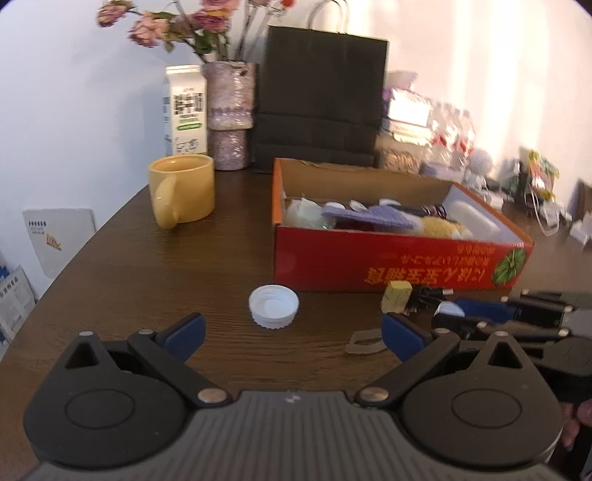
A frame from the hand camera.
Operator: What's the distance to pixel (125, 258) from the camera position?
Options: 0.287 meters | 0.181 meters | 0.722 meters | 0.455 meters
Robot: 0.287 meters
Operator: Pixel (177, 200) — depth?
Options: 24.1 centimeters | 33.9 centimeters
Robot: 33.9 centimeters
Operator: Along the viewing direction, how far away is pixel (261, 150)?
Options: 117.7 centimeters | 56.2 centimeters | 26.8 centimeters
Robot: 56.2 centimeters
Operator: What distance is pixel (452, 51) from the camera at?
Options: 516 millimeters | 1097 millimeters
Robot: 516 millimeters
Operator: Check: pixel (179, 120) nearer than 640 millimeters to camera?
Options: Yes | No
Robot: Yes
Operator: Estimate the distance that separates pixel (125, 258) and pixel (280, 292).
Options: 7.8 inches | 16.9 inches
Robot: 7.8 inches
